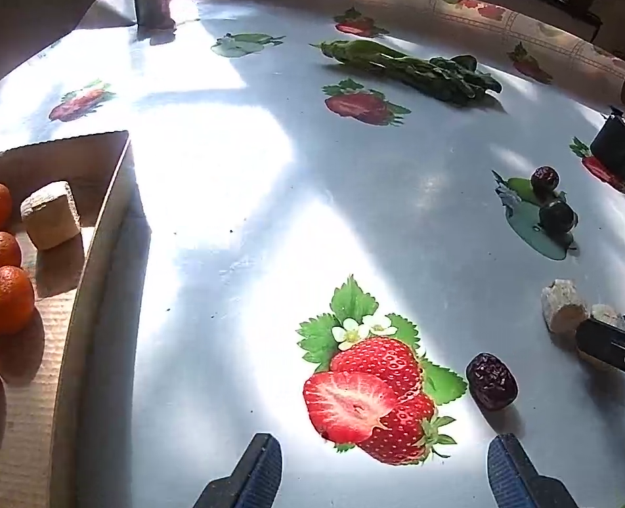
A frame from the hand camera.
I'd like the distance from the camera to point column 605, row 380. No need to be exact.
It's 7 inches away.
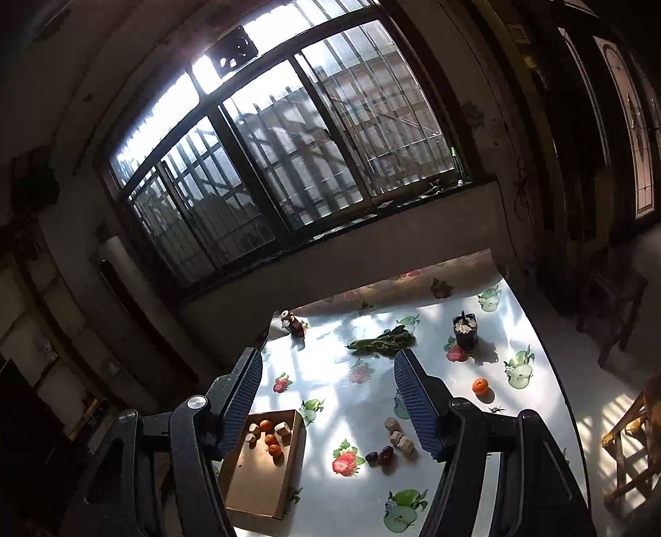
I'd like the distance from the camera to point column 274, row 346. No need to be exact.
It's 37 inches away.
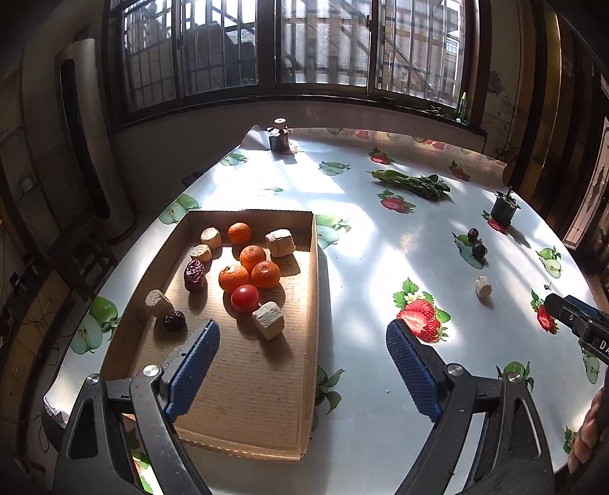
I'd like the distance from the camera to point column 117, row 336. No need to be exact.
It's 7 inches away.
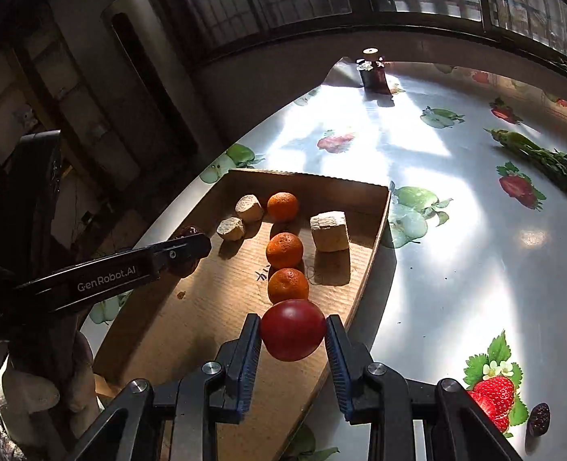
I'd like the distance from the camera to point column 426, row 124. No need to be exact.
It's 13 inches away.
